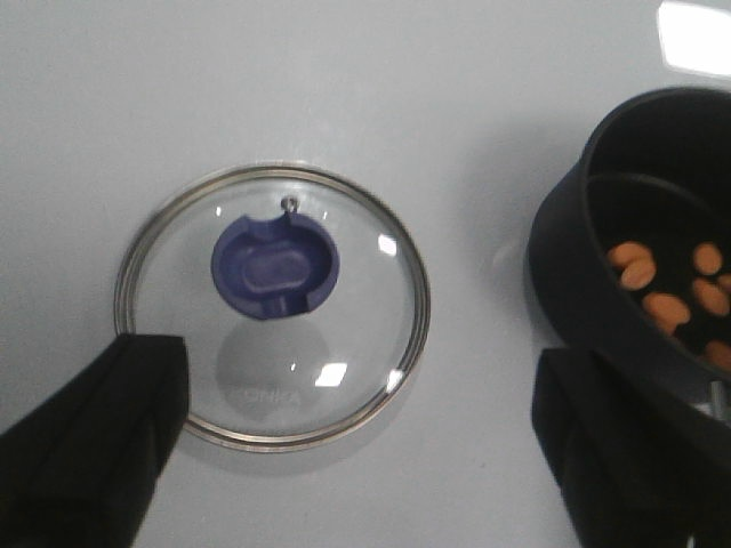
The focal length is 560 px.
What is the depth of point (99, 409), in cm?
8.3
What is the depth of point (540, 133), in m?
0.389
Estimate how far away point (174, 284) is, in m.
0.316
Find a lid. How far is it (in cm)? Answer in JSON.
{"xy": [288, 276], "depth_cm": 27.6}
